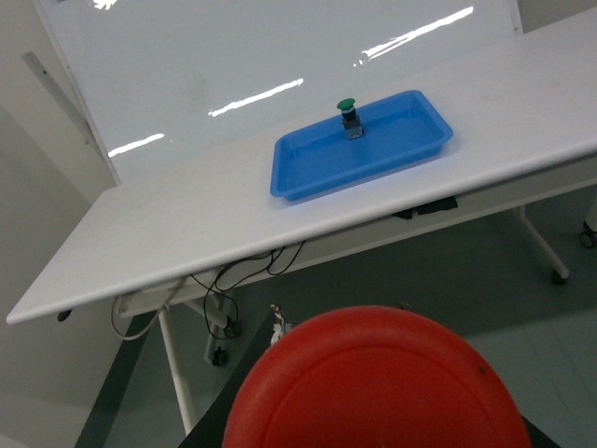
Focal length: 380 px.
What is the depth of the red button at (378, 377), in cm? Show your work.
Physical size: about 5.0 cm
Opposite edges: (246, 377), (499, 377)
Apparent size = 499 - 246 = 253 px
Depth = focal length * physical size / apparent size = 380 * 5.0 / 253 = 7.5 cm
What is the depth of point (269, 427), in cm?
6.9
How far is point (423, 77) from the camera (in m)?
0.900
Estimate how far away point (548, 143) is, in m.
0.553
